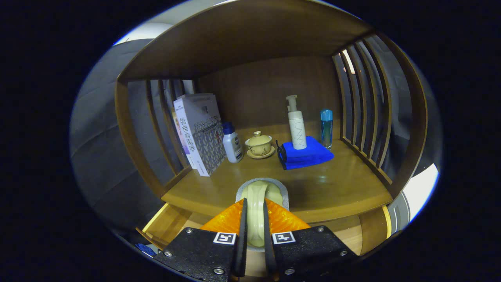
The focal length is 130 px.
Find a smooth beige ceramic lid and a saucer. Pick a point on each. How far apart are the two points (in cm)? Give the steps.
Smooth beige ceramic lid: pixel (260, 139), depth ≈ 36.8 cm
Saucer: pixel (268, 154), depth ≈ 37.6 cm
Difference across the image ≈ 5.5 cm
Depth difference = 37.6 - 36.8 = 0.8 cm
Distance = sqrt(difference across the image^2 + depth difference^2) = sqrt(5.5^2 + 0.8^2) = 5.6 cm
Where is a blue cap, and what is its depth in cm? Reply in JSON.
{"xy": [326, 112], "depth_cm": 29.9}
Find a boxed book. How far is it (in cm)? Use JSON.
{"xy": [195, 106], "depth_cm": 29.8}
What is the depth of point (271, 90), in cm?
39.1
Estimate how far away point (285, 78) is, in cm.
36.0
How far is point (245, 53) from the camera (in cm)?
27.4
